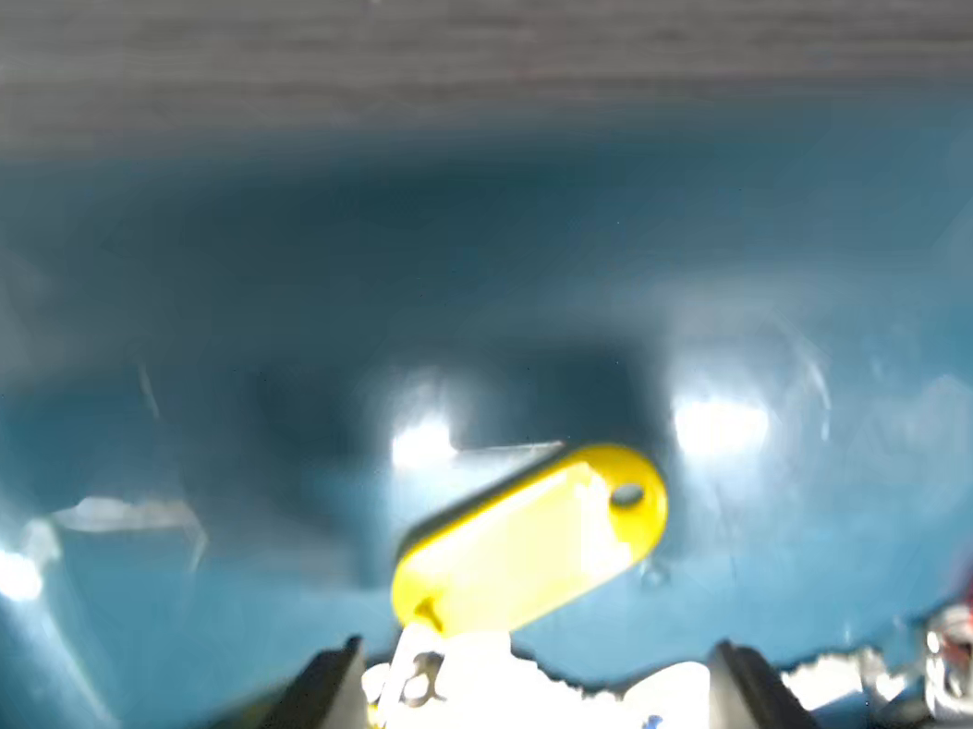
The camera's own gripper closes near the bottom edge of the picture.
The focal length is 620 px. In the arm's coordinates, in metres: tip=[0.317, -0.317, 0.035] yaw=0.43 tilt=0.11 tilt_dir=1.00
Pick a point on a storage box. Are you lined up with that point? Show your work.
Storage box: pixel (102, 303)
Spot straight below the gripper: (514, 618)
Gap right in the image ≈ -0.056 m
Gap up in the image ≈ 0.054 m
Image right, in the arm's axes = (cos(yaw), sin(yaw)) = (cos(0.43), sin(0.43)) = (0.909, 0.417)
Image up, in the arm's axes = (-sin(yaw), cos(yaw)) = (-0.417, 0.909)
Move = gap right · image right + gap up · image up = -0.056 · (0.909, 0.417) + 0.054 · (-0.417, 0.909) = (-0.073, 0.026) m
Goal = tip + move = (0.317, -0.317) + (-0.073, 0.026) = (0.244, -0.291) m
Length of the move = √((-0.073)² + 0.026²) = 0.077 m
Lined up (within 0.02 m)? 0.077 ≥ 0.02, so no
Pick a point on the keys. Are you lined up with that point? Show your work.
Keys: pixel (542, 705)
Spot straight below the gripper: (514, 618)
Gap right in the image ≈ 0.005 m
Gap up in the image ≈ -0.022 m
Image right, in the arm's axes = (cos(yaw), sin(yaw)) = (cos(0.43), sin(0.43)) = (0.909, 0.417)
Image up, in the arm's axes = (-sin(yaw), cos(yaw)) = (-0.417, 0.909)
Move = gap right · image right + gap up · image up = 0.005 · (0.909, 0.417) + (-0.022) · (-0.417, 0.909) = (0.014, -0.018) m
Goal = tip + move = (0.317, -0.317) + (0.014, -0.018) = (0.331, -0.335) m
Length of the move = √(0.014² + (-0.018)²) = 0.023 m
Lined up (within 0.02 m)? 0.023 ≥ 0.02, so no
